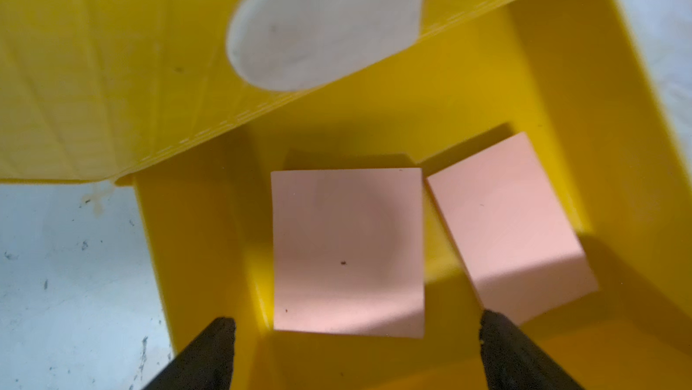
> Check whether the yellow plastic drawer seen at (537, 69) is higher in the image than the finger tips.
yes
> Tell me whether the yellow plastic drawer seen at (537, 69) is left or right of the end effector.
right
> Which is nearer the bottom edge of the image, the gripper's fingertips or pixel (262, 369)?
pixel (262, 369)
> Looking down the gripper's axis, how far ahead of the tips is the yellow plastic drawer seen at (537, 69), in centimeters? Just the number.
8.7
